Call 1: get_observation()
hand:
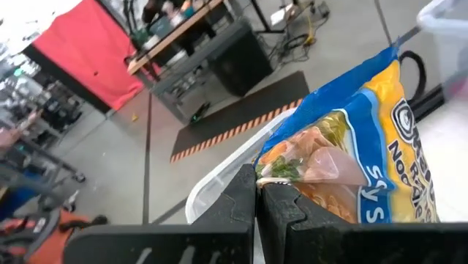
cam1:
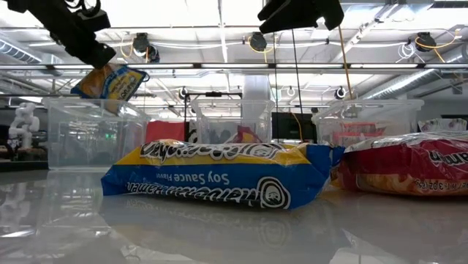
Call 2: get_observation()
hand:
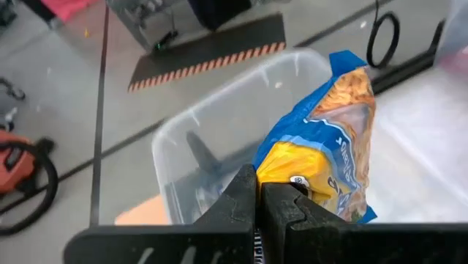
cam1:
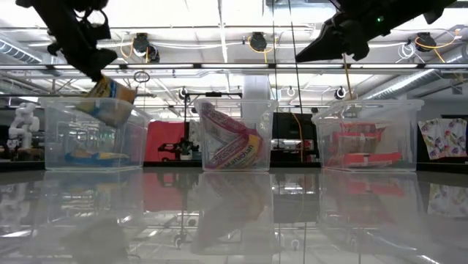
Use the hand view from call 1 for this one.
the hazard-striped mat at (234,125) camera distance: 2.19 metres
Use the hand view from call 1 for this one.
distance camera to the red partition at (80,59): 3.83 metres
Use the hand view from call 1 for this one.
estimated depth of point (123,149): 3.32 metres
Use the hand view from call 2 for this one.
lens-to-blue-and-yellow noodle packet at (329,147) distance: 0.10 metres
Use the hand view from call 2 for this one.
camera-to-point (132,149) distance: 1.77 metres
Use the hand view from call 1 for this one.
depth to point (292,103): 1.91 metres
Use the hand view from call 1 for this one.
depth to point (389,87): 0.11 metres
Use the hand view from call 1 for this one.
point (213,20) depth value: 2.27 metres
